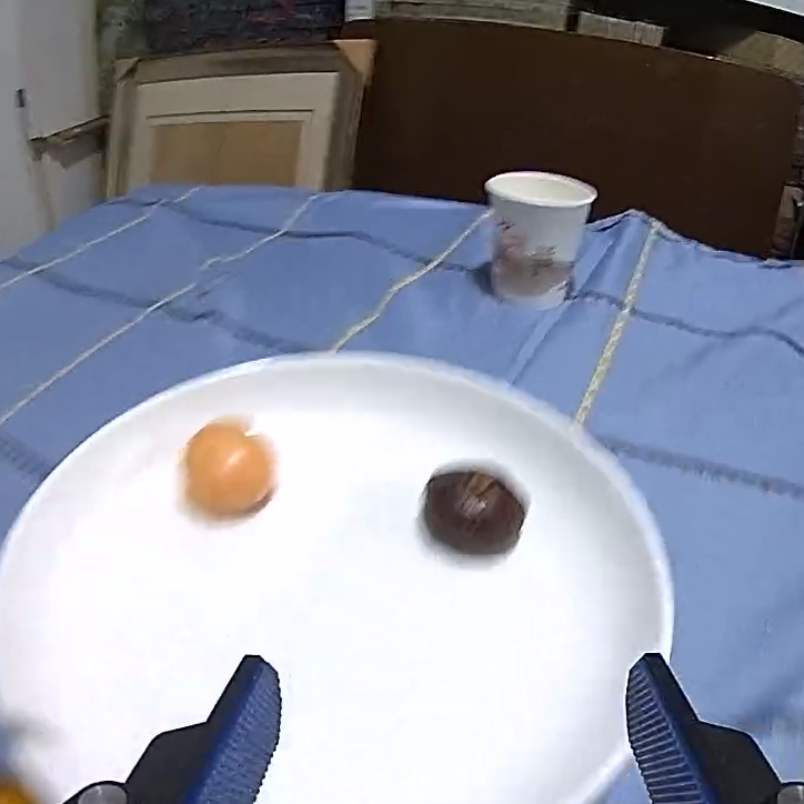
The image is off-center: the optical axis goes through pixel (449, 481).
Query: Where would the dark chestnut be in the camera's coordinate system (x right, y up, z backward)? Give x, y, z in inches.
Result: (0.3, -0.3, -10.8)
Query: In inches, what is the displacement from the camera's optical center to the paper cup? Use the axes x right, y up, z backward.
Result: (2.2, 7.3, -16.5)
